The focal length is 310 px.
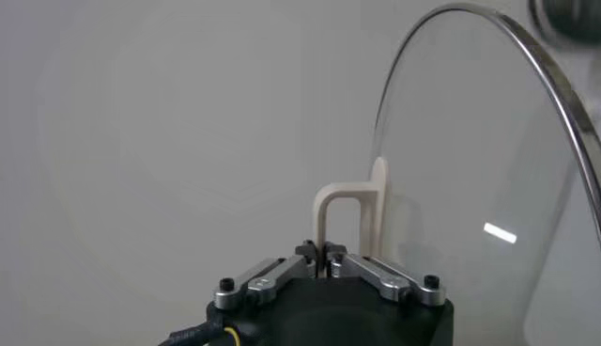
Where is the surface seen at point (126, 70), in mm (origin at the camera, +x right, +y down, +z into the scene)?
(-335, -198, 579)

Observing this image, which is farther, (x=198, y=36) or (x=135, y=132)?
(x=135, y=132)

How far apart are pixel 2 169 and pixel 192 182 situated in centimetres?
44.1

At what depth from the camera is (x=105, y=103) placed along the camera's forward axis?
0.602m

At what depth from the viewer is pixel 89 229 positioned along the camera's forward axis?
2.212 feet

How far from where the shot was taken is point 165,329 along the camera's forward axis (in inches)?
27.52

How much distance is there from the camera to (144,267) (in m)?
0.679

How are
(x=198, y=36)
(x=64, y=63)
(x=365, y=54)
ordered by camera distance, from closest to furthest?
1. (x=365, y=54)
2. (x=198, y=36)
3. (x=64, y=63)

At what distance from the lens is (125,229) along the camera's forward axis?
0.663 m

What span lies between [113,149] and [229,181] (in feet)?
0.825

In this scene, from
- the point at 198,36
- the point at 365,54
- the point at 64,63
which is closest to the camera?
the point at 365,54

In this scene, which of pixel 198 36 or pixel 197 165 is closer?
pixel 198 36

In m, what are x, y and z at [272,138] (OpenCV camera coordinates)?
(-0.056, -0.068, 0.563)

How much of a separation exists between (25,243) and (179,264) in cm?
38.1

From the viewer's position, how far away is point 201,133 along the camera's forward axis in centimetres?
58.3

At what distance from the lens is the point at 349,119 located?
530 mm

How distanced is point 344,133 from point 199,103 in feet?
0.894

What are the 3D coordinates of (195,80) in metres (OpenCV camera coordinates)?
(-0.197, -0.174, 0.561)

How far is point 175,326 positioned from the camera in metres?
0.693

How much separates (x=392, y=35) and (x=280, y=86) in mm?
199

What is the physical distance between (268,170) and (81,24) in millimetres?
441

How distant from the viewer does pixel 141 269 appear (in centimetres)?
68.1
